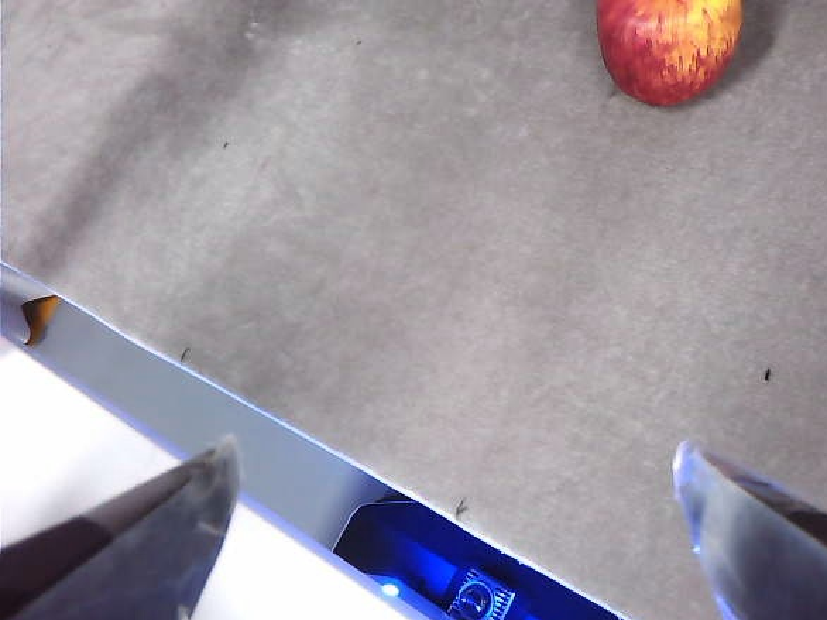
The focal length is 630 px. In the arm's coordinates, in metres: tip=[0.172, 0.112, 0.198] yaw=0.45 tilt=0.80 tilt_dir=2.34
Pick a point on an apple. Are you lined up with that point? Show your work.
Apple: pixel (671, 47)
Spot straight below the gripper: (584, 534)
Error right in the image ≈ 0.064 m
Error up in the image ≈ 0.219 m
Image right, in the arm's axes = (cos(yaw), sin(yaw)) = (cos(0.45), sin(0.45)) = (0.900, 0.435)
Image up, in the arm's axes = (-sin(yaw), cos(yaw)) = (-0.435, 0.900)
Move = error right × image right + error up × image up = 0.064 × (0.900, 0.435) + 0.219 × (-0.435, 0.900) = (-0.038, 0.225) m
Target = tip + move = (0.172, 0.112) + (-0.038, 0.225) = (0.134, 0.337) m
Length of the move = √((-0.038)² + 0.225²) = 0.228 m
Lined up (within 0.02 m)? 0.228 ≥ 0.02, so no
